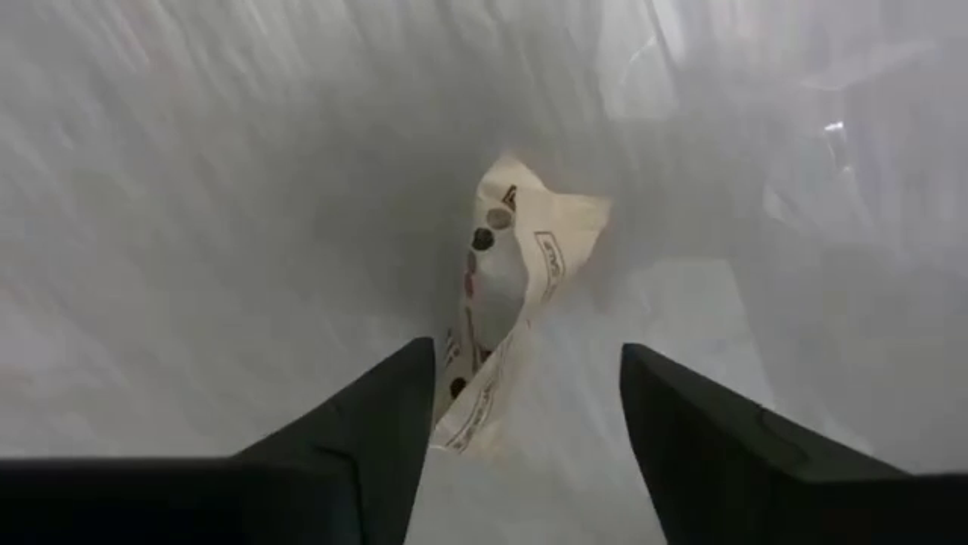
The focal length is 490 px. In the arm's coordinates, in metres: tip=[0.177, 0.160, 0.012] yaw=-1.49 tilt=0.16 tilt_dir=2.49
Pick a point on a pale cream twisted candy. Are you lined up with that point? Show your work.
Pale cream twisted candy: pixel (499, 295)
Going straight down, the gripper lands at: (535, 321)
Gap right in the image ≈ -0.008 m
Gap up in the image ≈ 0.019 m
Image right, in the arm's axes = (cos(yaw), sin(yaw)) = (cos(-1.49), sin(-1.49)) = (0.081, -0.997)
Image up, in the arm's axes = (-sin(yaw), cos(yaw)) = (0.997, 0.081)
Move = gap right × image right + gap up × image up = -0.008 × (0.081, -0.997) + 0.019 × (0.997, 0.081) = (0.018, 0.010) m
New position = tip + move = (0.177, 0.160) + (0.018, 0.010) = (0.195, 0.170) m
Distance to move = √(0.018² + 0.010²) = 0.021 m
Lined up (within 0.02 m)? 0.021 ≥ 0.02, so no
